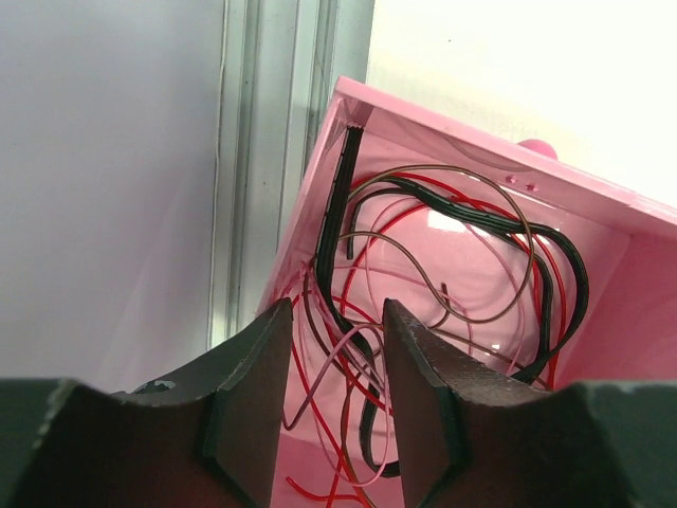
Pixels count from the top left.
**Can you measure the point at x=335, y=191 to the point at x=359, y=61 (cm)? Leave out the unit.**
6.2

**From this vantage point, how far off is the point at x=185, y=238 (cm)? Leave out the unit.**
21.5

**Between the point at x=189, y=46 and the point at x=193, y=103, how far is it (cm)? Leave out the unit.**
2.5

